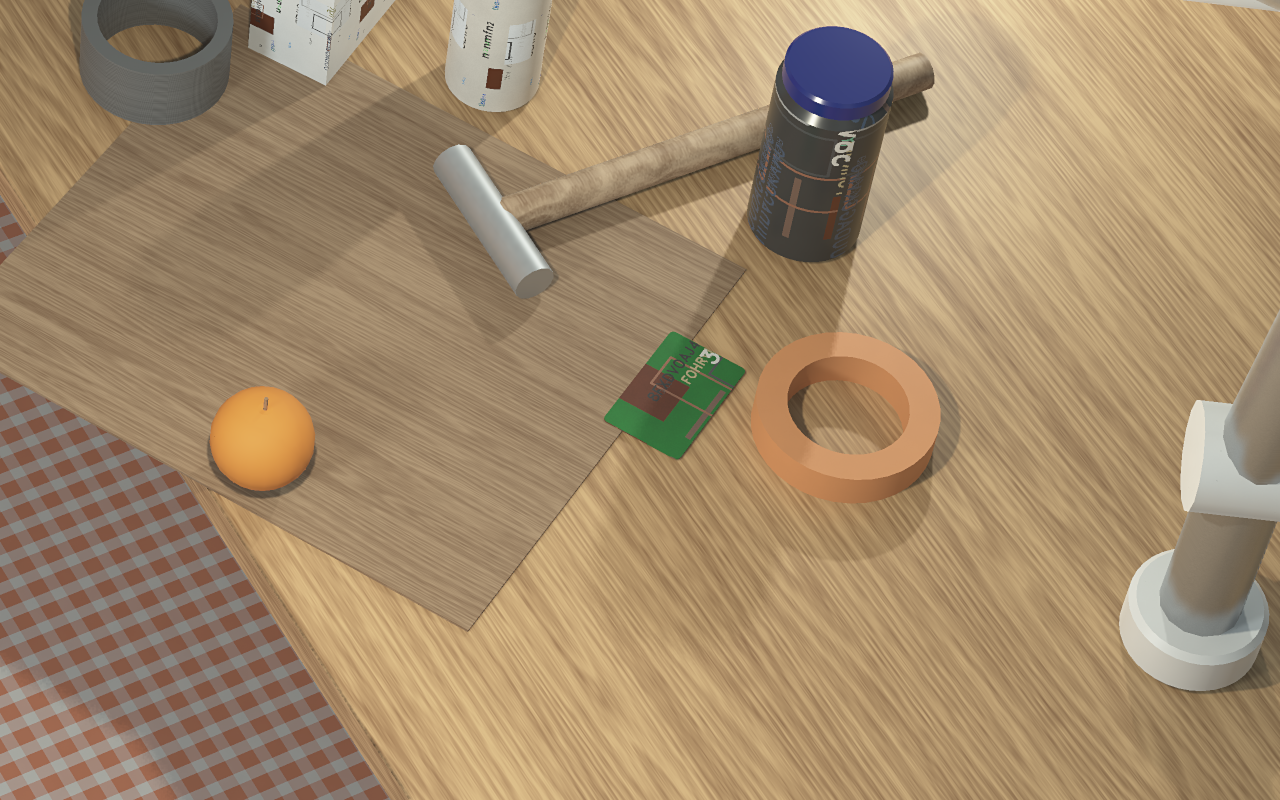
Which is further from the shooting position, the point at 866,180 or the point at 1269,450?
the point at 866,180

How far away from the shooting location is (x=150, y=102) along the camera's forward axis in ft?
9.425

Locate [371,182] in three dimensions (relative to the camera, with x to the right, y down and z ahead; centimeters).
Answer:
(-17.0, -13.7, 288.3)

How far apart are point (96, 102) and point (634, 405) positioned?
0.404m

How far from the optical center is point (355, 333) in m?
2.807

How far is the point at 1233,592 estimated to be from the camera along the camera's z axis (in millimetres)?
2670

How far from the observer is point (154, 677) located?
3.397m

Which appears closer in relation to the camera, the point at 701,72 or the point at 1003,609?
the point at 1003,609

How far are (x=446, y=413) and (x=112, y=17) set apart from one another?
0.362 meters

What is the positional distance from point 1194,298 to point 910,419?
23.6 centimetres

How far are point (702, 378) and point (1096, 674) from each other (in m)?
0.309

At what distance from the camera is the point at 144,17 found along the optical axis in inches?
115.55

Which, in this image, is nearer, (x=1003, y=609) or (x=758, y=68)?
(x=1003, y=609)

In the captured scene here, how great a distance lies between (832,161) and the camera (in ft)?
9.202

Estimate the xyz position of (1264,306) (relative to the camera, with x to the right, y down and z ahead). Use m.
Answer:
(0.399, -0.060, 2.913)

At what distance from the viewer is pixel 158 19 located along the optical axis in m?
2.938

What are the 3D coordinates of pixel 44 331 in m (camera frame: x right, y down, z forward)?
(-0.362, -0.042, 2.778)

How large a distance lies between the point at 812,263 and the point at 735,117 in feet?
0.365

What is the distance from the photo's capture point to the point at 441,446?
108.71 inches

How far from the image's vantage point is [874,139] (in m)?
2.807

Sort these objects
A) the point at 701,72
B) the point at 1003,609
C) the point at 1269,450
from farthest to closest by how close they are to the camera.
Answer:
the point at 701,72, the point at 1003,609, the point at 1269,450

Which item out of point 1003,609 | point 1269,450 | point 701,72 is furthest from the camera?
point 701,72

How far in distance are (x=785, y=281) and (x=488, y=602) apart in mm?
322
